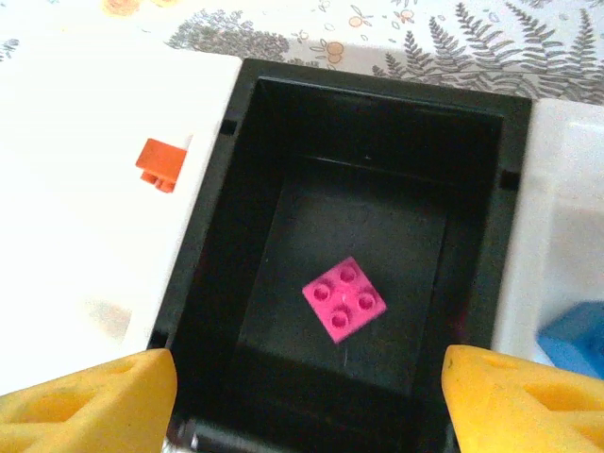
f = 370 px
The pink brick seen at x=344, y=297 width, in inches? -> 1.3in
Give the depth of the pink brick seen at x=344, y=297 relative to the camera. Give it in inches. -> 7.6in
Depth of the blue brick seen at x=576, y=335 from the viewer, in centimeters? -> 15.8cm
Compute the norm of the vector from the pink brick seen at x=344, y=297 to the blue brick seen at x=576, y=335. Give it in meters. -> 0.104m
